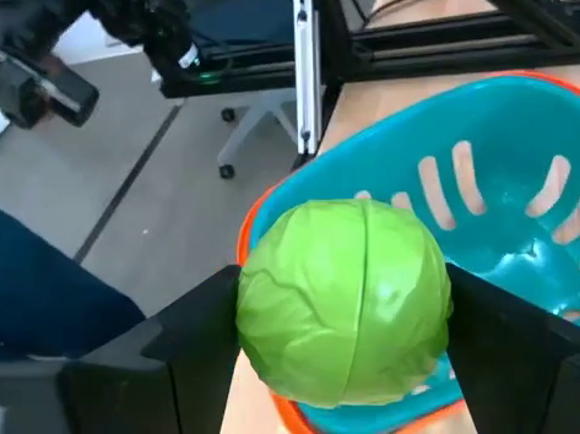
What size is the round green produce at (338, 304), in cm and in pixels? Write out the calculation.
Real span: about 4.8 cm
Edges: (238, 304), (450, 304)
Apparent span = 450 - 238 = 212 px
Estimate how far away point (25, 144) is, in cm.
287.7
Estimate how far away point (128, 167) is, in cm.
219.9
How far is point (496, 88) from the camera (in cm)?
25.0
